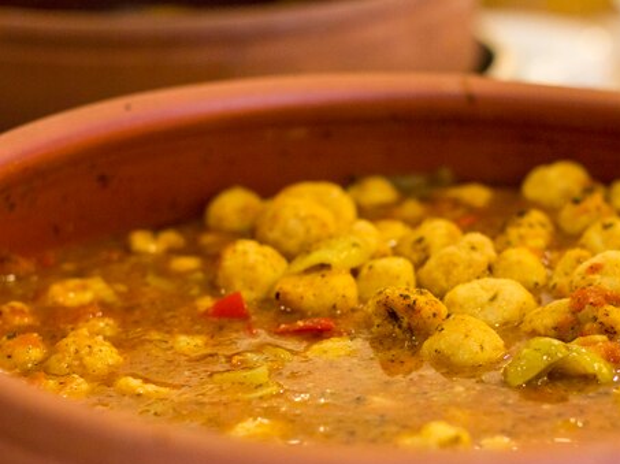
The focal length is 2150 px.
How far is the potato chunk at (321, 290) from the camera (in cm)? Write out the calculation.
Edge pixels: (276, 300), (357, 287)
Real size ≈ 3.2 cm
Apparent size = √((357 - 276)² + (300 - 287)²) = 82 px
Distance from the camera = focal length × real size / apparent size = 2150 × 3.2 / 82 = 83.9 cm
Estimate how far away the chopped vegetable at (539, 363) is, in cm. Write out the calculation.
Edge pixels: (507, 384), (563, 342)
Real size ≈ 2.5 cm
Apparent size = √((563 - 507)² + (384 - 342)²) = 70 px
Distance from the camera = focal length × real size / apparent size = 2150 × 2.5 / 70 = 76.8 cm
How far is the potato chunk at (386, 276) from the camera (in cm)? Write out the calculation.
Edge pixels: (357, 285), (414, 268)
Real size ≈ 2.3 cm
Apparent size = √((414 - 357)² + (285 - 268)²) = 59 px
Distance from the camera = focal length × real size / apparent size = 2150 × 2.3 / 59 = 83.8 cm
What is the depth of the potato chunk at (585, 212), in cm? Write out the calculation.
Edge pixels: (558, 226), (605, 198)
Real size ≈ 2.3 cm
Apparent size = √((605 - 558)² + (226 - 198)²) = 55 px
Distance from the camera = focal length × real size / apparent size = 2150 × 2.3 / 55 = 89.9 cm
